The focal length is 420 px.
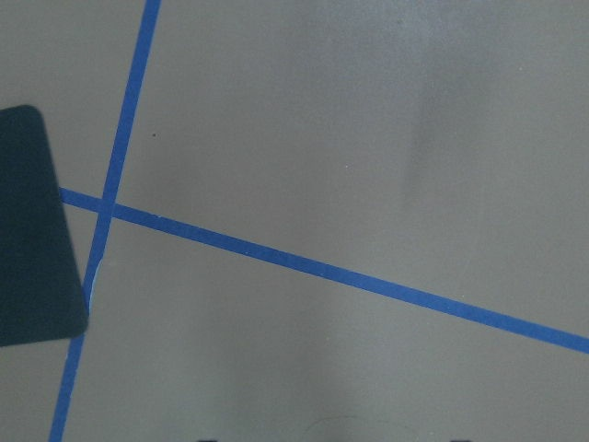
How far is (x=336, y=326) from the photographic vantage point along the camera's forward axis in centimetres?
28.9

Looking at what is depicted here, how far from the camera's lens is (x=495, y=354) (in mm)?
283

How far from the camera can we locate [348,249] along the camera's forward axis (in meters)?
0.283

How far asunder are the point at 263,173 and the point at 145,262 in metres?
0.104

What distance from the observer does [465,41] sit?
10.38 inches

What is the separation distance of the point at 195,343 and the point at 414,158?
0.195 m

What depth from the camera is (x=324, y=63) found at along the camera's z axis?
272 millimetres

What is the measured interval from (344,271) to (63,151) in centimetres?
20.9

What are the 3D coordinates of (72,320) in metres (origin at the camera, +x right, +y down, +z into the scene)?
(-0.159, 0.072, 0.302)

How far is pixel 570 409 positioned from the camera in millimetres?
284

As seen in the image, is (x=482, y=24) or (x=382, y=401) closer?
(x=482, y=24)

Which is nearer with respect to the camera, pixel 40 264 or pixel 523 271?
pixel 523 271

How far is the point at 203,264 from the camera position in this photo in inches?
11.49

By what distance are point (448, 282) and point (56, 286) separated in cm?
27.1

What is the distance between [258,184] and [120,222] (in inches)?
3.94

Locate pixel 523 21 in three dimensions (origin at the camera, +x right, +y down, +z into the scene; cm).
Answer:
(14.0, -12.2, 26.0)

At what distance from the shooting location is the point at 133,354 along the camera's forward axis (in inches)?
11.93

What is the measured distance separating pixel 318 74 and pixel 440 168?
0.324 ft

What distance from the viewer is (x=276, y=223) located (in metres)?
0.285

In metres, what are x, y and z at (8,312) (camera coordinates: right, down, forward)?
(-0.207, 0.067, 0.305)
